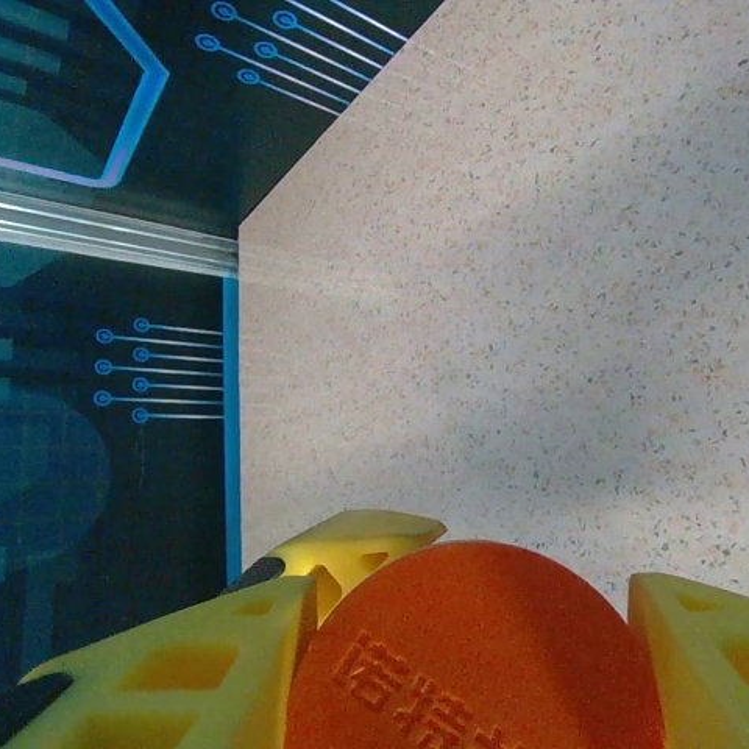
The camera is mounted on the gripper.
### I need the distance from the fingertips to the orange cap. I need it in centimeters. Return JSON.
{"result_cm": 1.2}

